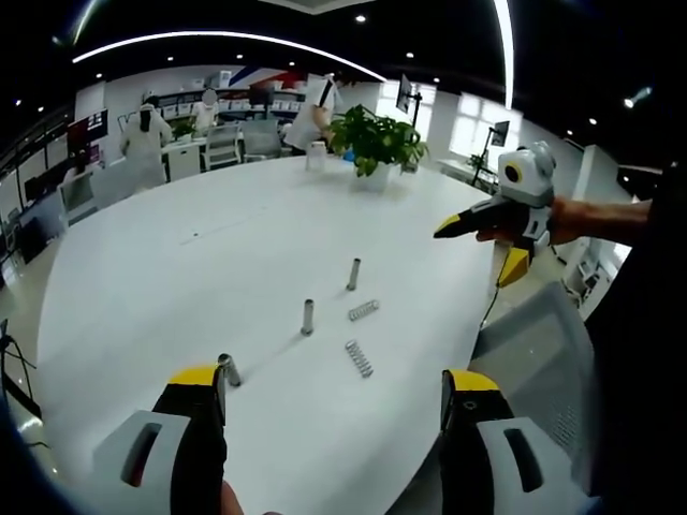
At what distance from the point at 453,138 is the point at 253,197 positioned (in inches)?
219.00

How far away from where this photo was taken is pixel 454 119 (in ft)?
13.483

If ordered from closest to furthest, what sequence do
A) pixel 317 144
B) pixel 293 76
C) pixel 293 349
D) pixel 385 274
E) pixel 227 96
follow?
pixel 293 349 → pixel 385 274 → pixel 317 144 → pixel 227 96 → pixel 293 76

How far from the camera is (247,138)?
1823mm

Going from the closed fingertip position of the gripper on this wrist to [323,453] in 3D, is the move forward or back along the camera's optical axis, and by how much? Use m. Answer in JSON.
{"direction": "forward", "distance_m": 0.056}

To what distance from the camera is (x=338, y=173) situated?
102.0 cm

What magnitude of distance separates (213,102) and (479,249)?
465.5cm

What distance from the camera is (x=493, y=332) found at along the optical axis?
1.016 feet

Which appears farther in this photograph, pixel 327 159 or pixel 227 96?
pixel 227 96

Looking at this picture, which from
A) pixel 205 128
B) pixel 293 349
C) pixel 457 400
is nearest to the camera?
pixel 457 400

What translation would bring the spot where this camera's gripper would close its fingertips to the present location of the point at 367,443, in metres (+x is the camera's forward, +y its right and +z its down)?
(0.069, 0.027, 0.126)

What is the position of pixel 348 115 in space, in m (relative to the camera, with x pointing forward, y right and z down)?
(0.724, 0.039, -0.580)

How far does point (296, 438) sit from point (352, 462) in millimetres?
63

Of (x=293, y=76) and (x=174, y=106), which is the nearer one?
(x=174, y=106)

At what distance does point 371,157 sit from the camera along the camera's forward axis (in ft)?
2.428

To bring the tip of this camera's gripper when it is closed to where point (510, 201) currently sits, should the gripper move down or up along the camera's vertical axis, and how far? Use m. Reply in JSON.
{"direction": "up", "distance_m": 0.148}

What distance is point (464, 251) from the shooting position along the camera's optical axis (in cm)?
55.8

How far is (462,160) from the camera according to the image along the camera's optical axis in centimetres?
437.3

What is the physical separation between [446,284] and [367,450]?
1.138 feet

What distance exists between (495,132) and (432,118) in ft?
10.779

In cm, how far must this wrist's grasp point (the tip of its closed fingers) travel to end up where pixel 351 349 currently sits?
17.6

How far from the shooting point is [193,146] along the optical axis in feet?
6.722

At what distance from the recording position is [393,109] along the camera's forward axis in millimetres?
4834

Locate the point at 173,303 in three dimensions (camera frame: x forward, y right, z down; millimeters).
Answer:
(291, -263, 57)

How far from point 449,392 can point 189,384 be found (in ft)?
0.382

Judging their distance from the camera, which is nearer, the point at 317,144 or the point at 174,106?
the point at 317,144

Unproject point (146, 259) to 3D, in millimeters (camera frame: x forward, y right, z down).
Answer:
(358, -410, -18)
